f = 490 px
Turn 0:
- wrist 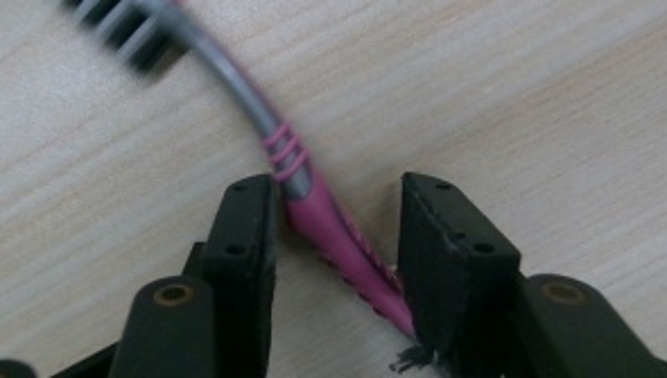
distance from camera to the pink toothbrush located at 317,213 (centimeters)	10.0
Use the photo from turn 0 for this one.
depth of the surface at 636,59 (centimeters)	11.2
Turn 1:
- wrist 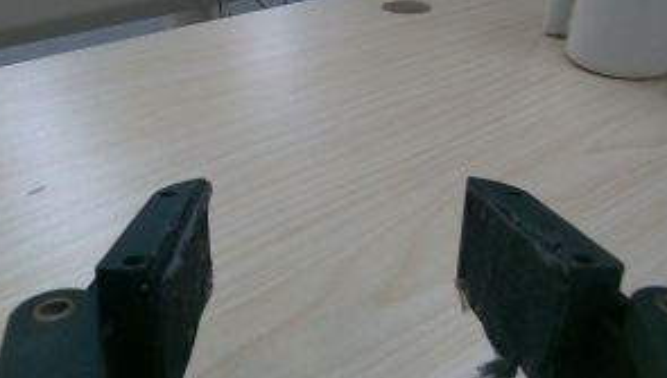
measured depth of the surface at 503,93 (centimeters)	32.1
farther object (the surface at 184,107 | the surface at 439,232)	surface at 184,107
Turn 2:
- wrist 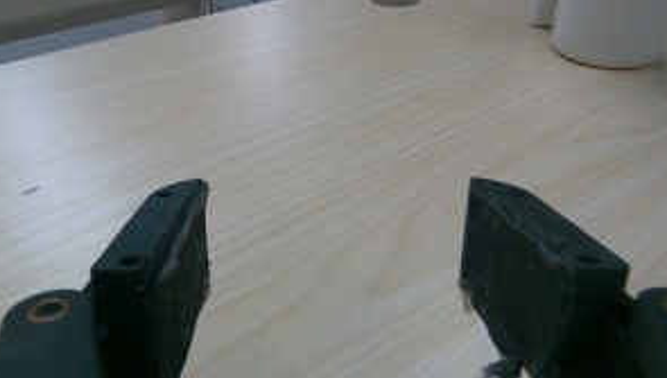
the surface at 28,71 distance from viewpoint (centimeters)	35.4
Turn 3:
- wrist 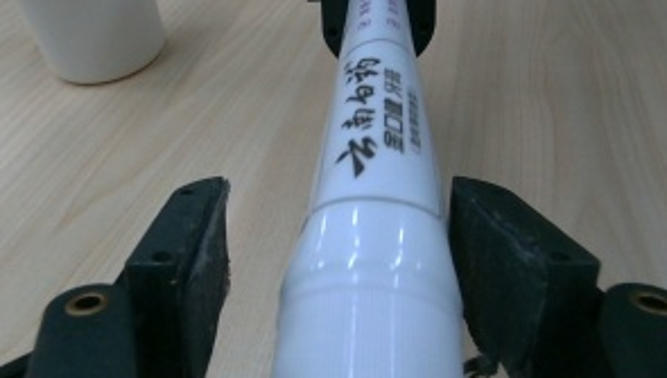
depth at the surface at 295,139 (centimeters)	22.2
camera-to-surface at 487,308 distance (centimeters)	8.2
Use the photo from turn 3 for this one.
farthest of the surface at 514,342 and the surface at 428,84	surface at 428,84
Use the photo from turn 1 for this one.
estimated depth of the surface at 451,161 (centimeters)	25.6
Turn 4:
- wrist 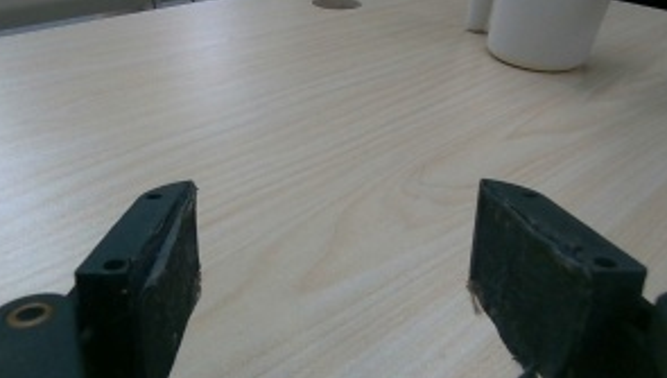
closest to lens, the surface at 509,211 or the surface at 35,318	surface at 35,318
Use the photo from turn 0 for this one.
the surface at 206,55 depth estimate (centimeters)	9.7
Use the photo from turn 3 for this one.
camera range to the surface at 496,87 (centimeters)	23.8
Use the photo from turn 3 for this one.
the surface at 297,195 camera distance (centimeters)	19.6
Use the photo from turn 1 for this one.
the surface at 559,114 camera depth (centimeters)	30.0
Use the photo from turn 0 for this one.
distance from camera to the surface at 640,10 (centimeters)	11.0
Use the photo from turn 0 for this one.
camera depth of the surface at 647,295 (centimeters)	12.1
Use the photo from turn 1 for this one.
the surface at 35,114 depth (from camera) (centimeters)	29.8
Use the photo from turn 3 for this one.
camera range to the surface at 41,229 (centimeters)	19.2
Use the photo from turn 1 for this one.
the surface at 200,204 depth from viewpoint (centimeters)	9.2
